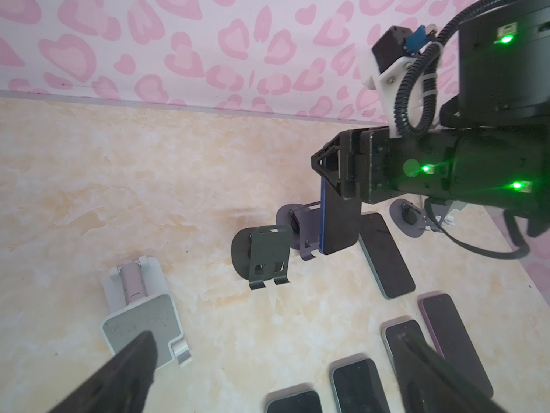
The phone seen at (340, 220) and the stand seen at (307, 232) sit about 6.2 cm from each other.
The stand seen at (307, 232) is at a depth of 38.9 cm.
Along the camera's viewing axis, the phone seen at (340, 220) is 34.5 cm out.
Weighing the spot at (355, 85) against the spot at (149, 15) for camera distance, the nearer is the spot at (149, 15).
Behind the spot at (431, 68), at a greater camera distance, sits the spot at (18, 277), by 8.2 cm.
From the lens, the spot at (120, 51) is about 41.2 cm away.
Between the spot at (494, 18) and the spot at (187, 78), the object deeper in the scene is the spot at (187, 78).
